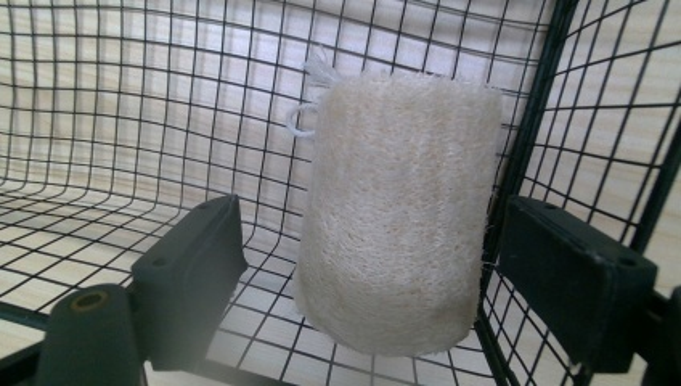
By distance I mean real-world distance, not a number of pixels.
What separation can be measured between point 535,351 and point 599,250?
0.125 meters

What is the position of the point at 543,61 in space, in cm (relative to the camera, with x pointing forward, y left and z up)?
(13.5, -7.9, 5.1)

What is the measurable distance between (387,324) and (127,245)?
156 millimetres

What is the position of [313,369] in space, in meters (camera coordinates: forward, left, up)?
(0.184, 0.014, -0.093)

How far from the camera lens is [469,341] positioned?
6.59 inches

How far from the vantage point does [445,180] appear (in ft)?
0.313

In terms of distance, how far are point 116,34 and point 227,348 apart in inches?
6.62

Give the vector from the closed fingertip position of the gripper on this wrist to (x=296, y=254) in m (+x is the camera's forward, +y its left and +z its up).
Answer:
(0.060, 0.030, -0.024)

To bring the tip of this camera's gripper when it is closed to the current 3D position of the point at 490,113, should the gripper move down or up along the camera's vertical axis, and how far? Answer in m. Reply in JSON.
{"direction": "up", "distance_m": 0.029}

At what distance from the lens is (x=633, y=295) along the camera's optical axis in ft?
0.194

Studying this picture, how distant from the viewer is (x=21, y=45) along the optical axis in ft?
0.571

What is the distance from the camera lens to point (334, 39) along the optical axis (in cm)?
14.9

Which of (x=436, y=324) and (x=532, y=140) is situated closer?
(x=436, y=324)

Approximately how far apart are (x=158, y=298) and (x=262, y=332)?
0.441 feet

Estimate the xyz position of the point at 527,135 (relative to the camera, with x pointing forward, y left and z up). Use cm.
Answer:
(14.3, -7.7, 2.3)

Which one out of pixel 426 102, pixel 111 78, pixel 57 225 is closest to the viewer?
pixel 426 102

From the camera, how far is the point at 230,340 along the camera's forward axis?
190mm

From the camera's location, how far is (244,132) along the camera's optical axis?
164 mm

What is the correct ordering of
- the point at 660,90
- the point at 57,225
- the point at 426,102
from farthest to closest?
the point at 57,225
the point at 660,90
the point at 426,102

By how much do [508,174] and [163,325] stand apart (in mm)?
135

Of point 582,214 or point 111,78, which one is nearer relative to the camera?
point 582,214

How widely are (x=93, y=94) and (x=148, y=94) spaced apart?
0.101ft

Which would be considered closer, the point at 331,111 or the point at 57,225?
the point at 331,111

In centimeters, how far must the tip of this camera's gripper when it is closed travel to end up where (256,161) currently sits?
7.6

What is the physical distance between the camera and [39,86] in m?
0.178

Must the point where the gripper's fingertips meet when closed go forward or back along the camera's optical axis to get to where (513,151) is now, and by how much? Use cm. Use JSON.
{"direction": "forward", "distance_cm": 3.2}

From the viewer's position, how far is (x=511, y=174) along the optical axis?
0.476 feet
